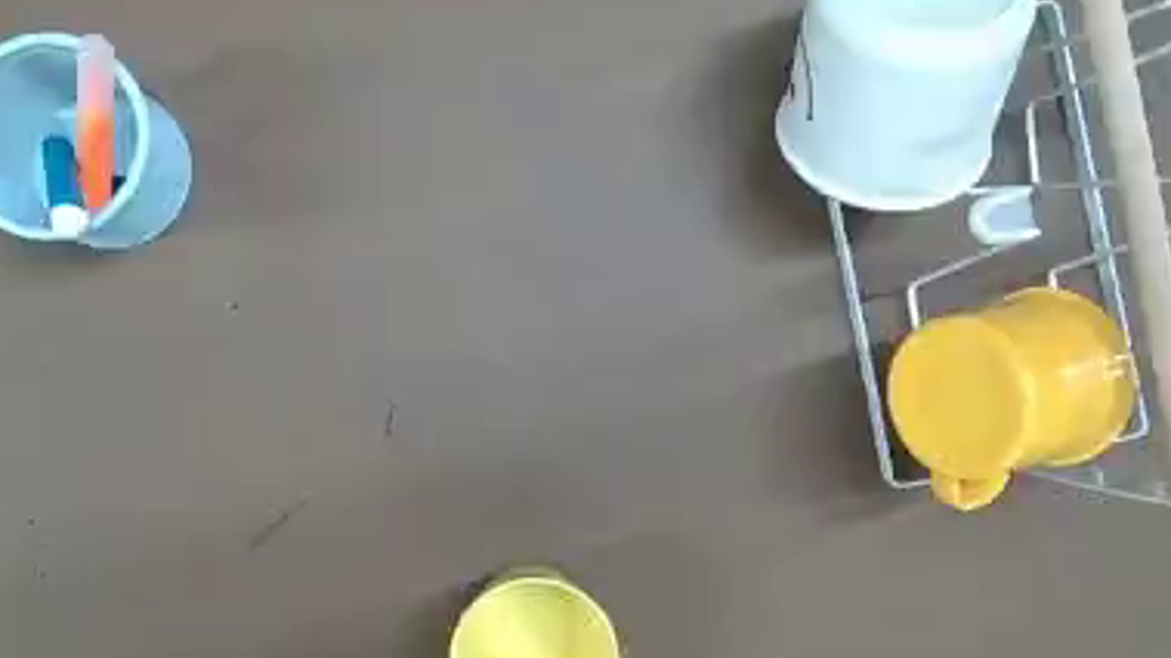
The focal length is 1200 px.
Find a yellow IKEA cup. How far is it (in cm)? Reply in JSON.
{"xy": [1024, 384], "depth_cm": 45.3}
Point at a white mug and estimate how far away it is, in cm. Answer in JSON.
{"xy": [922, 1], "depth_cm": 45.7}
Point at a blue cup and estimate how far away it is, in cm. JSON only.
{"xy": [13, 94], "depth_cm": 54.2}
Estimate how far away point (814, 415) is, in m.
0.615
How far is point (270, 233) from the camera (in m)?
0.616
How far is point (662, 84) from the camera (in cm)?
61.2
